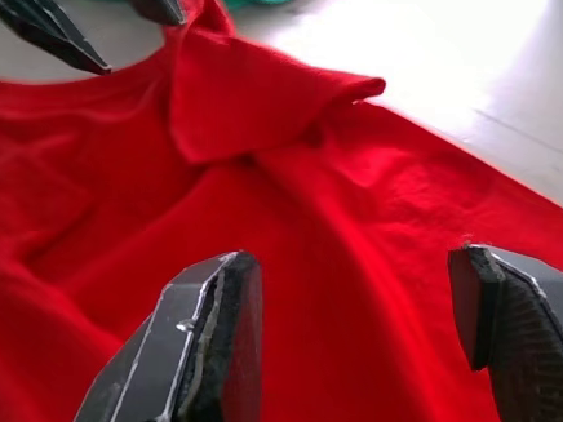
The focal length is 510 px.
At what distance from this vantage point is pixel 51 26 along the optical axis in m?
0.23

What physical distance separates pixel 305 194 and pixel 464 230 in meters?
0.07

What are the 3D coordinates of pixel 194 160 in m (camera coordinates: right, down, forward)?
(-0.042, -0.024, 0.247)

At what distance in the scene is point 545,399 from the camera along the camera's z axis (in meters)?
0.06

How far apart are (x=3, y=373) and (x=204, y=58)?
178 mm

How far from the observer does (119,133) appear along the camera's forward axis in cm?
26.3

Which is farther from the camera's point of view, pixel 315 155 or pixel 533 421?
pixel 315 155

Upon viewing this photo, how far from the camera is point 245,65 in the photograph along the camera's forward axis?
26.8 cm

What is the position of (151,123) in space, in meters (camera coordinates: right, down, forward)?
(-0.067, -0.045, 0.264)

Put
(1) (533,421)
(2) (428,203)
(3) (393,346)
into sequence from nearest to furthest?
1. (1) (533,421)
2. (3) (393,346)
3. (2) (428,203)

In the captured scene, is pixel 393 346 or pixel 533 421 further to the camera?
pixel 393 346

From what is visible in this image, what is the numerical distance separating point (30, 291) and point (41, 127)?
108 millimetres

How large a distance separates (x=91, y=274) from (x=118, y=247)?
0.02 metres

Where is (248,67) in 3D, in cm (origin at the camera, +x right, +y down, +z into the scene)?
(-1.7, -7.5, 26.7)

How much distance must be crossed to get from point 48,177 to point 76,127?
0.04 m

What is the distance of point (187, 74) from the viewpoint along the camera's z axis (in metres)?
0.27

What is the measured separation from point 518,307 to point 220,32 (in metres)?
0.26

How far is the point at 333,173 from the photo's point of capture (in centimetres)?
24.0

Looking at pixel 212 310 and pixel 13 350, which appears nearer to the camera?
pixel 212 310

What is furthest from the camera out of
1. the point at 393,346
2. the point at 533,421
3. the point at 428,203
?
the point at 428,203

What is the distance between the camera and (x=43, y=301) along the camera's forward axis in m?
0.20

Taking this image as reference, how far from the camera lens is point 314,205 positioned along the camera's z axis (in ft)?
0.72

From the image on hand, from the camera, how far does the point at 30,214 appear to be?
236mm
